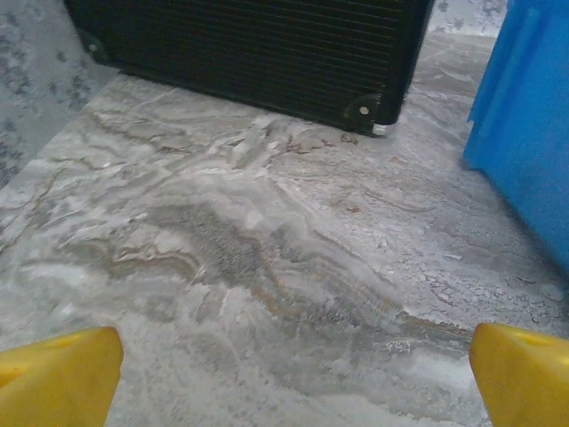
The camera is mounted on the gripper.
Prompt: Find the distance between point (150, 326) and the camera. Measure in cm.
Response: 17.9

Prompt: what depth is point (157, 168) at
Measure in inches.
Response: 10.1

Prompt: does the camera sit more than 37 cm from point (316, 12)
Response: nope

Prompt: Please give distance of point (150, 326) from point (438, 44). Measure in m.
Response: 0.405

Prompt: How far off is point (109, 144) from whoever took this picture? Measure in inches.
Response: 10.8

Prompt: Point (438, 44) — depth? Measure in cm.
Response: 38.9

